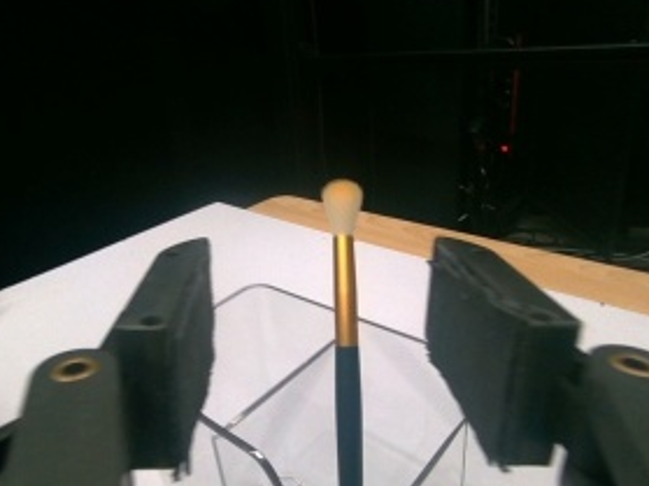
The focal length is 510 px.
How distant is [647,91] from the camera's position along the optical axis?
1462 millimetres

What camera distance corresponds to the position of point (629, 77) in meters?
1.413

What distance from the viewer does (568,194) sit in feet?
5.587

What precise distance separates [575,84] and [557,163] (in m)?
0.259

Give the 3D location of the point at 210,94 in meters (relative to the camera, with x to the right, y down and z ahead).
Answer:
(-0.271, -0.352, 1.176)

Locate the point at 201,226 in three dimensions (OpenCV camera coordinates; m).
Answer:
(-0.133, -0.017, 0.533)

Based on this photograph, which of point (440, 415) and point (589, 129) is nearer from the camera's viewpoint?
point (440, 415)

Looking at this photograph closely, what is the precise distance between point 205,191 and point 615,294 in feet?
3.188

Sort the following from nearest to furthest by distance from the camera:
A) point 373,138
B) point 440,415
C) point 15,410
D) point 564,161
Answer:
point 440,415, point 15,410, point 373,138, point 564,161

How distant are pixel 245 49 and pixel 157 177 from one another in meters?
0.437

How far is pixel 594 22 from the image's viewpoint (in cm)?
139.8

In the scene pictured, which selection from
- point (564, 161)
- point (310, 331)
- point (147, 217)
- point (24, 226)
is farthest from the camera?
point (564, 161)

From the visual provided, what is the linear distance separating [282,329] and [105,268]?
0.324 m

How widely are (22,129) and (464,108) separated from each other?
1.199 metres

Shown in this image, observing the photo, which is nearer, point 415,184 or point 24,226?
point 24,226

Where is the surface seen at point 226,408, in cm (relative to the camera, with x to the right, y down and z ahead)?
(-3.7, 6.3, 18.9)

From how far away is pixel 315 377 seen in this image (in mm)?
162

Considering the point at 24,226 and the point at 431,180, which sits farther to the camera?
the point at 431,180

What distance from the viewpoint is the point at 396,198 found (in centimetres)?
162.8

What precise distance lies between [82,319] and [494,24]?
5.863 feet

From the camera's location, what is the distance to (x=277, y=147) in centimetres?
143.0

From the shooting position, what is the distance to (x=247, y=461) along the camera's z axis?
0.391 ft

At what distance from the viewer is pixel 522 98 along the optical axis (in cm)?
185.7
